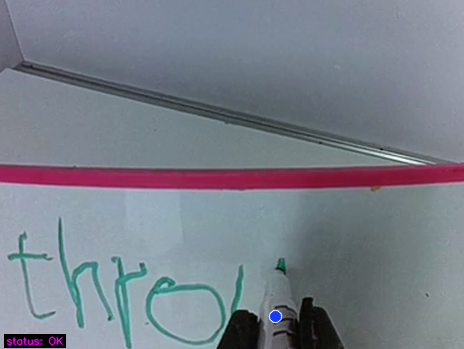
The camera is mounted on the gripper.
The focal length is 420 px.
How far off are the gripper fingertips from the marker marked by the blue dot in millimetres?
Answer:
10 millimeters
